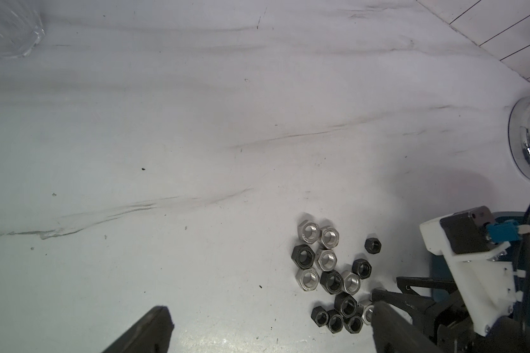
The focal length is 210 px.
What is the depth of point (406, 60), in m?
0.319
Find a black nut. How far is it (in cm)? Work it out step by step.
Location: (304, 255)
Edges: (295, 246), (311, 267)
Span in the image = √((311 − 295)² + (267 − 246)²) = 26 px
Actual span ≈ 3.0 cm
Distance = focal length × actual span / span in the image = 210 × 3.0 / 26 = 24.2 cm
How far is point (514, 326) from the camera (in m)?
0.172
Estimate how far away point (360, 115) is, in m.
0.291
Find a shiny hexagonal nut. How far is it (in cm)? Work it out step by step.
Location: (308, 229)
Edges: (297, 226), (319, 236)
Span in the image = √((319 − 297)² + (236 − 226)²) = 24 px
Actual span ≈ 2.8 cm
Distance = focal length × actual span / span in the image = 210 × 2.8 / 24 = 24.5 cm
